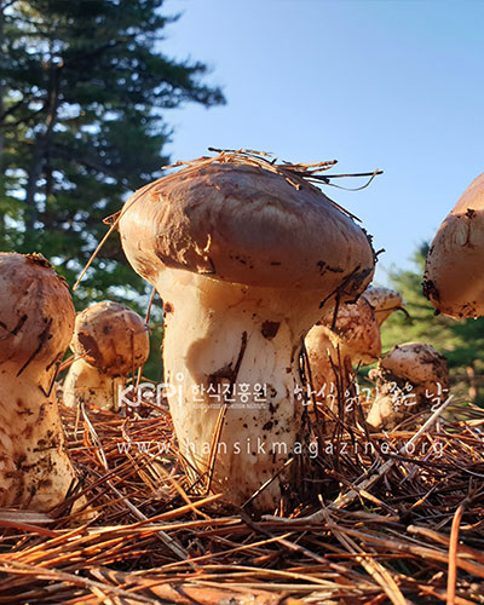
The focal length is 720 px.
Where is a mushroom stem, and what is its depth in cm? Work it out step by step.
Pixel: (236, 378)
Endpoints: (224, 283), (258, 506)
Span in pixels = √((258 − 224)² + (506 − 283)²) = 226 px
Physical span ≈ 7.7 cm
Distance from the camera = focal length × physical span / span in pixels = 720 × 7.7 / 226 = 24.5 cm
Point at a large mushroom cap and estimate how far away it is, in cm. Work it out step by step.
Pixel: (246, 230)
Endpoints: (125, 211), (372, 252)
Span in pixels = √((372 − 125)² + (252 − 211)²) = 250 px
Physical span ≈ 8.0 cm
Distance from the camera = focal length × physical span / span in pixels = 720 × 8.0 / 250 = 23.0 cm
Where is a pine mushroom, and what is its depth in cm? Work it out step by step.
Pixel: (240, 306)
Endpoints: (240, 156), (242, 502)
Span in pixels = √((242 − 240)² + (502 − 156)²) = 346 px
Physical span ≈ 11.7 cm
Distance from the camera = focal length × physical span / span in pixels = 720 × 11.7 / 346 = 24.3 cm
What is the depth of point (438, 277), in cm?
26.1
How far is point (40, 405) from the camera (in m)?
0.25
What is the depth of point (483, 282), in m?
0.25
